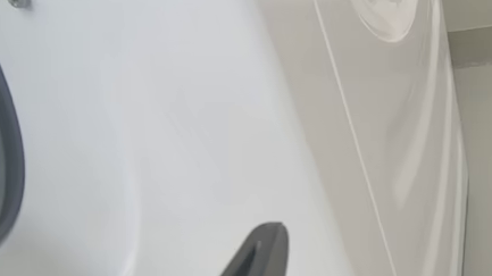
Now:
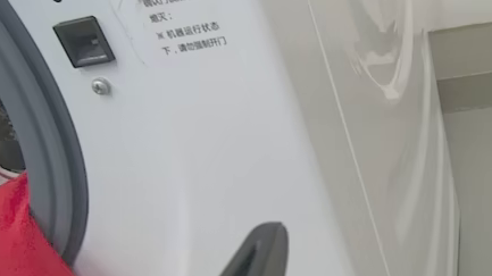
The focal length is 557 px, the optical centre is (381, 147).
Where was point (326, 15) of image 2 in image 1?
out of view
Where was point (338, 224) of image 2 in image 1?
[318, 177]
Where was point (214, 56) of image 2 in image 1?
out of view
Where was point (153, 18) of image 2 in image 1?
out of view
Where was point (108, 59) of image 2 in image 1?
out of view
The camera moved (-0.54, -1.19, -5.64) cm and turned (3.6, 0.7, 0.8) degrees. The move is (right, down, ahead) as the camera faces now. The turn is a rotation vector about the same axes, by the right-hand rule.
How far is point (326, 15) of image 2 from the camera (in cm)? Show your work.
Same point in image 1: out of view, so can't triangulate
Depth by eye ≈ 27.6 cm
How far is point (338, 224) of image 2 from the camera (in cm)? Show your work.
Same point in image 1: (318, 177)
Lens distortion: small
With the camera's turn undone = (318, 177) rotated by (-3.6, -0.7, -0.8) degrees = (311, 213)
Parallax in x = 311 - 338 = -27 px
Pixels from centre = 311 - 381 = -70 px
Depth = (focal length × move right - pixels from centre × move ahead) / parallax = (557 × (-0.54) - (-70) × (-5.64)) / (-27) = (-300.78 - 394.8) / (-27) = -695.58 / (-27) = 25.8 cm
